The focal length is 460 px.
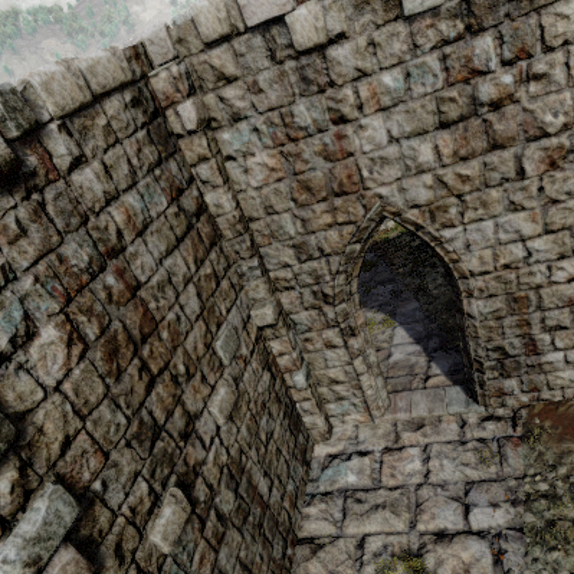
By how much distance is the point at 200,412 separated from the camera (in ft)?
18.4

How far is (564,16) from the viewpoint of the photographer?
197 inches

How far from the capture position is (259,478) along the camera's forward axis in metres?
6.53

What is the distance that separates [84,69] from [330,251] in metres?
3.57

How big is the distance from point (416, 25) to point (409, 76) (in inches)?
19.2

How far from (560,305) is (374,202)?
10.4ft

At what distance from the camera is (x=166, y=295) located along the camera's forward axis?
547 cm

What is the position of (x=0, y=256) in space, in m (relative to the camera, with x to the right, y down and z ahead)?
(-2.19, -0.19, 3.82)

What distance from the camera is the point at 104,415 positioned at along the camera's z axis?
4.27 metres

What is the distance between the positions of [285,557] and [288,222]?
5.08 m

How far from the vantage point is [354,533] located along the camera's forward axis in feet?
22.2

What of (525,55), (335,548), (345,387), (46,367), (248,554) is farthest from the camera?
(345,387)

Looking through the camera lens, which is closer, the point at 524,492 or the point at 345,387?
the point at 524,492

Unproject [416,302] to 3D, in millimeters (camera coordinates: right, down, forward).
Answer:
(3420, 470, 11878)

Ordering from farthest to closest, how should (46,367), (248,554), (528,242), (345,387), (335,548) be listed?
(345,387) > (335,548) > (528,242) > (248,554) > (46,367)

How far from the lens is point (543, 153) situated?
5.58 metres

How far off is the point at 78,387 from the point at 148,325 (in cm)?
115

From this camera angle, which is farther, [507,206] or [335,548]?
[335,548]

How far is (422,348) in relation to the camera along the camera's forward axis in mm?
10078

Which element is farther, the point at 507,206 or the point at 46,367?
the point at 507,206

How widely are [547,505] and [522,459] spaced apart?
2.86 feet

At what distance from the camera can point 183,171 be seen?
6349 mm

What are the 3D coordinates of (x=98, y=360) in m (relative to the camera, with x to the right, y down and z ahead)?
(-1.73, 0.71, 4.37)
